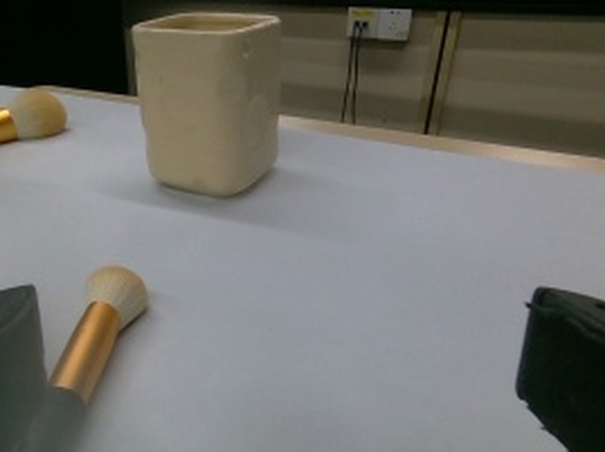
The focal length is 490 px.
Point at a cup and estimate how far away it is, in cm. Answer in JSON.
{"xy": [205, 52], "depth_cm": 28.8}
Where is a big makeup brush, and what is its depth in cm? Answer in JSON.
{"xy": [32, 118], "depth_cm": 45.0}
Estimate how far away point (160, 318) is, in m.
0.24
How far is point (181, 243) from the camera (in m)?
0.30
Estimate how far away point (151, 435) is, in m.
0.18
